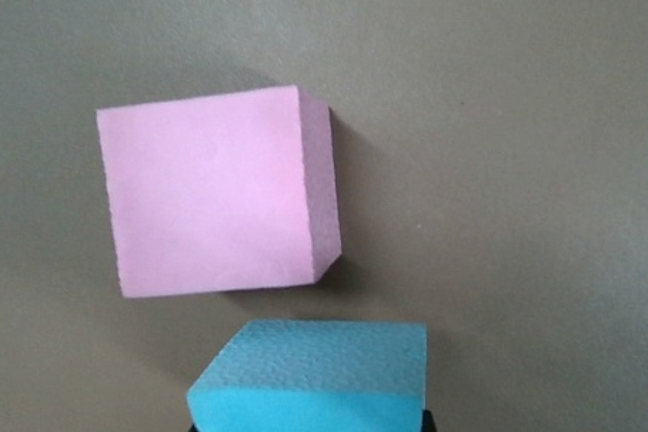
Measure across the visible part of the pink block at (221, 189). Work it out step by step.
Real size ~ 5.9 cm
Edge pixels: (210, 96), (234, 290)
Size in pixels = sqrt((234 - 210)**2 + (290 - 96)**2) = 195 px
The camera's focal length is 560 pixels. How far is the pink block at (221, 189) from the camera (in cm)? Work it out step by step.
Distance from the camera = focal length * real size / size in pixels = 560 * 5.9 / 195 = 16.9 cm
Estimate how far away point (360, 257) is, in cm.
22.6
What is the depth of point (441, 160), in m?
0.217
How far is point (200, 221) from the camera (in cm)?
16.9
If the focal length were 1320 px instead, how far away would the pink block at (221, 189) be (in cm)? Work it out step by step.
Distance from the camera = focal length * real size / size in pixels = 1320 * 5.9 / 195 = 39.9 cm
